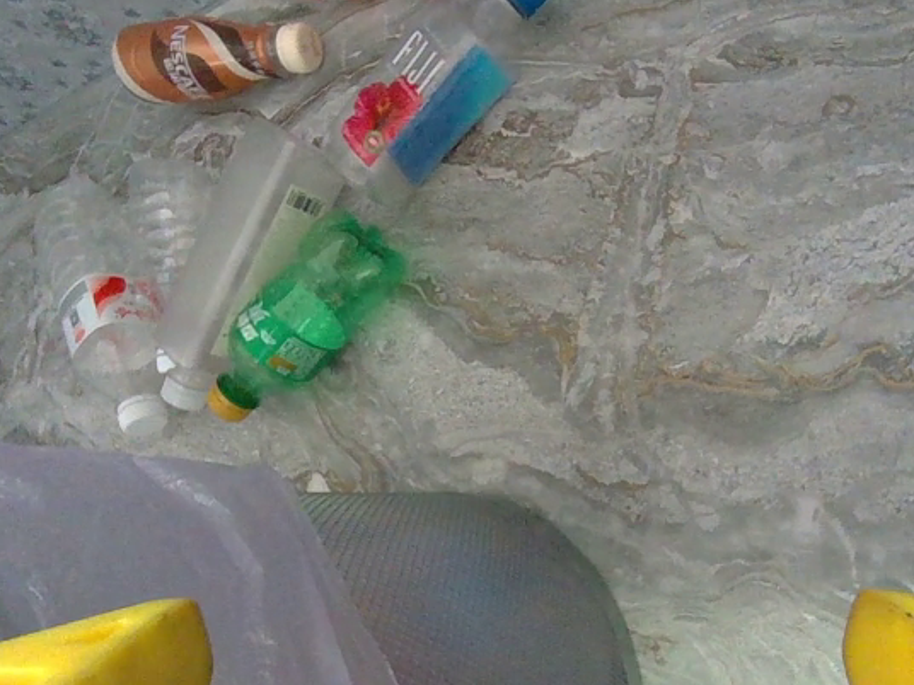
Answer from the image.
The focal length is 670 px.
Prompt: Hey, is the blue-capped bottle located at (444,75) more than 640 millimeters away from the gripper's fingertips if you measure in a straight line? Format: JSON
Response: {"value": false}

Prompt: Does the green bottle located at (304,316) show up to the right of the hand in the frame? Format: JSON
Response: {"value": false}

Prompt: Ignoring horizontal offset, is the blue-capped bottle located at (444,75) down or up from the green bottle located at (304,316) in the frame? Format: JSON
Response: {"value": "up"}

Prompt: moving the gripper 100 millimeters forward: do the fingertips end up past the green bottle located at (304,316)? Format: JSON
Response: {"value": false}

